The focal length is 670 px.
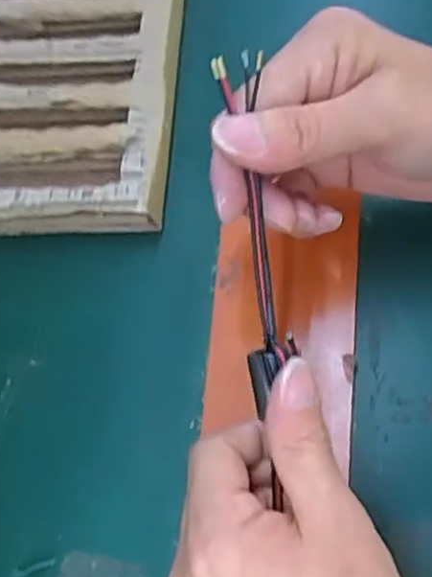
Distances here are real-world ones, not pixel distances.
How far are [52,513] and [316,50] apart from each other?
24.3cm

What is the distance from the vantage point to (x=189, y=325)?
355 mm

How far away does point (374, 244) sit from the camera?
0.352m

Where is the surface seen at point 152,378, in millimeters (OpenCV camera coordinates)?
(-31, 47, 350)

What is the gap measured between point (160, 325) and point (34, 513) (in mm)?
111

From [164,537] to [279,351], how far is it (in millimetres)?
120

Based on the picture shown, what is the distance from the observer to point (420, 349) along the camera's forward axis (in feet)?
1.090

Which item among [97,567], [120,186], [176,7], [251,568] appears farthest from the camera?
[176,7]

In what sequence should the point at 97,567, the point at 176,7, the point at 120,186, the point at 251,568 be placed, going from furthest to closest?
the point at 176,7 → the point at 120,186 → the point at 97,567 → the point at 251,568

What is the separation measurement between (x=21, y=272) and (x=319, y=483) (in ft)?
0.708

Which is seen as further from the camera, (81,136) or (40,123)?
(40,123)

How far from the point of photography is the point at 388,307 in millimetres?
341

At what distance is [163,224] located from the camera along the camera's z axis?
0.374 meters

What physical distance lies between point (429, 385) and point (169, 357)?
13.3 centimetres

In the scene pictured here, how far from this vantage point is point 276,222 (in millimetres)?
266

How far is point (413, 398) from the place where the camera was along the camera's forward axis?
1.049ft

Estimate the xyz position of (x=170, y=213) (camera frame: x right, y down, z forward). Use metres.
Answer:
(-0.023, -0.040, 0.377)

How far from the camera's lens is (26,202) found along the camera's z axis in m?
0.371

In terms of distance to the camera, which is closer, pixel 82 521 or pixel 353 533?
pixel 353 533

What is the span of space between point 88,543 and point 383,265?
202 millimetres

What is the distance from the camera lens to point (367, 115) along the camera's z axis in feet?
0.821

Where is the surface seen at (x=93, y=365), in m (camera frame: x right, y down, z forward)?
(-0.062, 0.041, 0.357)

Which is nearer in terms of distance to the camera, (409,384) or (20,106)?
(409,384)
